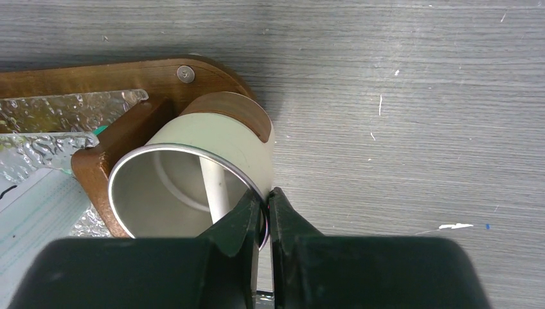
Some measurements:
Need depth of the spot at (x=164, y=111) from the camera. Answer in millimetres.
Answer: Around 181 millimetres.
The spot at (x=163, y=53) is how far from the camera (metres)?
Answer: Around 0.201 metres.
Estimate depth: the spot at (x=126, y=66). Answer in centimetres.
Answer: Around 18.1 centimetres.
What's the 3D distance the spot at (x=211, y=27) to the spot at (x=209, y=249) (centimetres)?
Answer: Around 18.2 centimetres.
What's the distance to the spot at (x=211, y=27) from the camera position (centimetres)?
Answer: Around 18.8 centimetres.
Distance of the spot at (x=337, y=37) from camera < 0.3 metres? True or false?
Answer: True.
